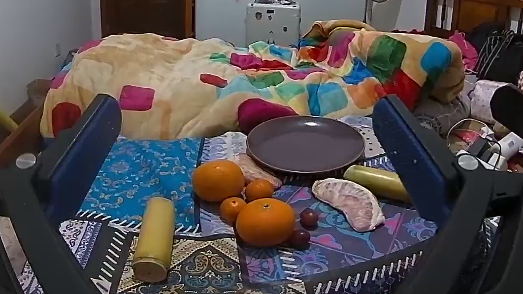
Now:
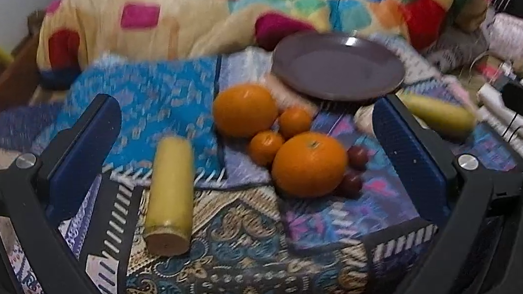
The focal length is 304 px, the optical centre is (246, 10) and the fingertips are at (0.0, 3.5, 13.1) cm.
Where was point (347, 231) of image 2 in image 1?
[293, 272]
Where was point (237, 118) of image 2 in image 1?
[209, 186]
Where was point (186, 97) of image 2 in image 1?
[172, 169]
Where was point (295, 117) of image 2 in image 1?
[259, 187]
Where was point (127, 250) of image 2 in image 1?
[119, 276]
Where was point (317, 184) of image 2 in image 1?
[267, 236]
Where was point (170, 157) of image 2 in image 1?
[156, 211]
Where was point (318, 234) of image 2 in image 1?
[269, 273]
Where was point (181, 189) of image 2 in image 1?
[163, 234]
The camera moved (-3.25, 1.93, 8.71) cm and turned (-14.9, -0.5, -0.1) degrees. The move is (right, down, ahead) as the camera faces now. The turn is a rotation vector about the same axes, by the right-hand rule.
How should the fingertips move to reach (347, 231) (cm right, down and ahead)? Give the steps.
In image 1: (293, 272)
Lens distortion: too large to triangulate
Depth ≈ 18.3 cm
Right of the camera ≈ 8.0 cm
Down from the camera ≈ 17.5 cm
Offset = (right, down, depth) − fingertips = (8.0, 17.5, 18.3) − (0.0, 3.5, 13.1) = (8.0, 14.0, 5.2) cm
Between the fingers? no
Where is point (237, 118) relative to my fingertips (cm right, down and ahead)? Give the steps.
In image 1: (209, 186)
Lens distortion: too large to triangulate
Depth ≈ 28.0 cm
Right of the camera ≈ -0.9 cm
Down from the camera ≈ 10.5 cm
Offset = (right, down, depth) − fingertips = (-0.9, 10.5, 28.0) − (0.0, 3.5, 13.1) = (-0.9, 7.0, 14.9) cm
Between the fingers? no
